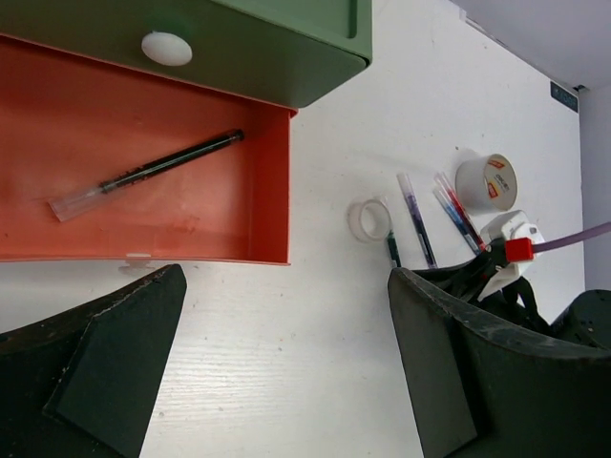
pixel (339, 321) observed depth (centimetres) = 42.8
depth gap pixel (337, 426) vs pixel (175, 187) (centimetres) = 14.4
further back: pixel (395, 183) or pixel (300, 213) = pixel (395, 183)
